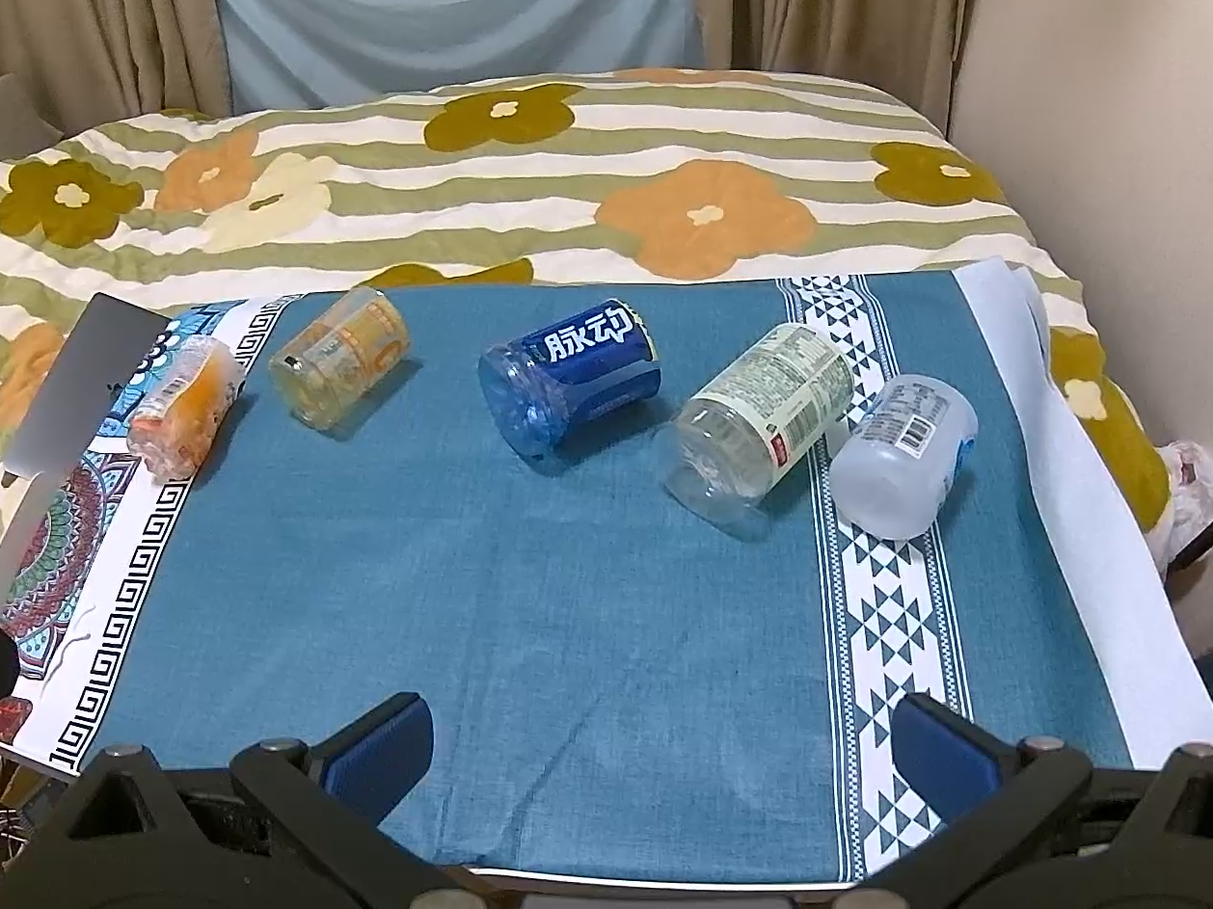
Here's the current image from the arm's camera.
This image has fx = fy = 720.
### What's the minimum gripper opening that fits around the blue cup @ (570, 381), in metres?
approximately 0.057 m

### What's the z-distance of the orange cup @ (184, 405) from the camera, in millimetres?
approximately 377 mm

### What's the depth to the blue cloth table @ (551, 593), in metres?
approximately 0.354 m

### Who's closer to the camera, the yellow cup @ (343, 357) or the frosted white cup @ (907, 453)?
the frosted white cup

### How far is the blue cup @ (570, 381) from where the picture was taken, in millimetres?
approximately 366 mm

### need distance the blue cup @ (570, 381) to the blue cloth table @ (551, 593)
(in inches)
approximately 4.3 in

